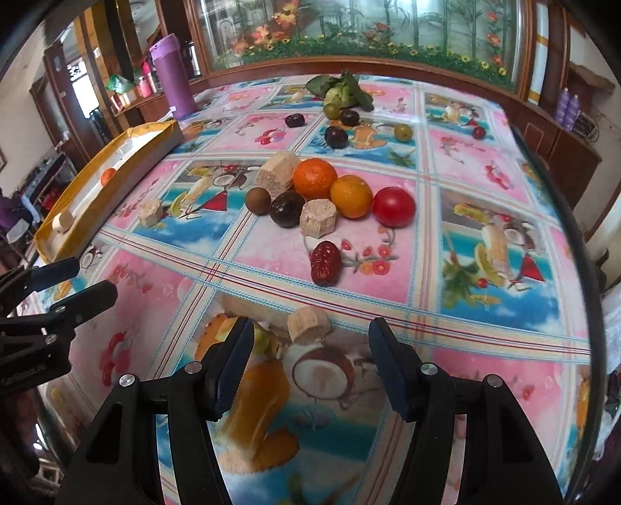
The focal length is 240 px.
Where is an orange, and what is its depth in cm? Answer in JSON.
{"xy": [350, 193], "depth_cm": 16.3}
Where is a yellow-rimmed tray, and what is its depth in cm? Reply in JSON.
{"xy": [139, 156], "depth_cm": 24.9}
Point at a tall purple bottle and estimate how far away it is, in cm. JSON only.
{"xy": [173, 93], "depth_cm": 37.6}
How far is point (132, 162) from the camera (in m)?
0.242
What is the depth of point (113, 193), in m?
0.229
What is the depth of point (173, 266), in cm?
17.2
